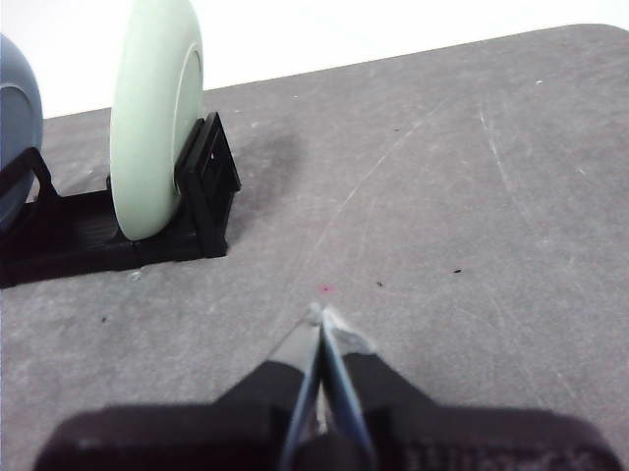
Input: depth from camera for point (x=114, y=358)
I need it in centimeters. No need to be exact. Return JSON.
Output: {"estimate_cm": 28}
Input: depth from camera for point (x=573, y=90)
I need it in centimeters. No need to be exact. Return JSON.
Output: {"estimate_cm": 49}
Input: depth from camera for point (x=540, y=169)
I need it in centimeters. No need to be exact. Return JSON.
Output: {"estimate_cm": 38}
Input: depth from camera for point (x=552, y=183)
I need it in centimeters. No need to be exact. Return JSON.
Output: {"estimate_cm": 36}
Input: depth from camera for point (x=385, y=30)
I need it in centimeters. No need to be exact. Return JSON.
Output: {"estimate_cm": 69}
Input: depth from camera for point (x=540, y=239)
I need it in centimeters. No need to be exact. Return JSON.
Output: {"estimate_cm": 31}
